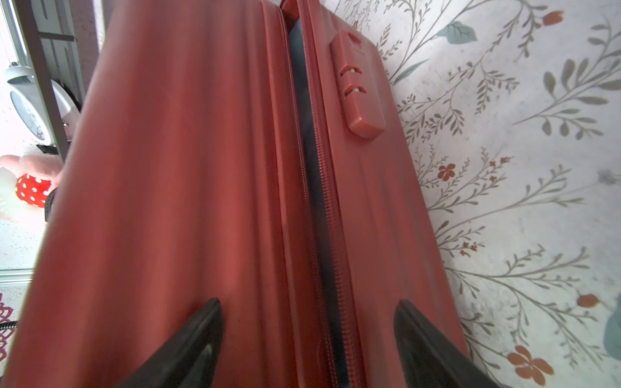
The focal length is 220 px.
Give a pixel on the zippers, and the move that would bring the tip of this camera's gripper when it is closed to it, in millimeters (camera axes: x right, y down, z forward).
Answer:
(331, 235), offset (12, -30, 16)

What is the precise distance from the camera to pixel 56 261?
0.245ft

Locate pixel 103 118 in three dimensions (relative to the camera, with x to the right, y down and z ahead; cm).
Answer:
(-8.9, -3.0, 9.5)

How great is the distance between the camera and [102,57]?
0.10 metres

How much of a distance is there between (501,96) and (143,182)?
22.6 centimetres

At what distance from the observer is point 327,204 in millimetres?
115

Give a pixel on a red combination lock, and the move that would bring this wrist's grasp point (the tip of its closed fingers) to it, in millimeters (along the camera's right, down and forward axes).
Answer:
(359, 83), offset (33, -115, 44)

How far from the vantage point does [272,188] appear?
0.12 meters

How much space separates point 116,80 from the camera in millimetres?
102

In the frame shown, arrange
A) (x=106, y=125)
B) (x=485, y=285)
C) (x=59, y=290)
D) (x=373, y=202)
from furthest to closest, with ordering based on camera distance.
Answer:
(x=485, y=285) > (x=373, y=202) > (x=106, y=125) > (x=59, y=290)

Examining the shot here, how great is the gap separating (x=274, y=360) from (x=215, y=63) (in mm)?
154

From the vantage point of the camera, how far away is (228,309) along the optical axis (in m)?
0.10

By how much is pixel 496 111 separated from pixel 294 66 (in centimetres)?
14.9

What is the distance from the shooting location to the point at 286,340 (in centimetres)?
10.3

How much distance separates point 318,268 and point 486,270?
126 millimetres

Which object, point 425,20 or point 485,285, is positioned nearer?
point 485,285

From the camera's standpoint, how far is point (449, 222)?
0.576 ft

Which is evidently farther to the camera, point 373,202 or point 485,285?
point 485,285

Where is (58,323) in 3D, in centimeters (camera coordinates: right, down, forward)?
(-8.1, 4.0, 7.1)
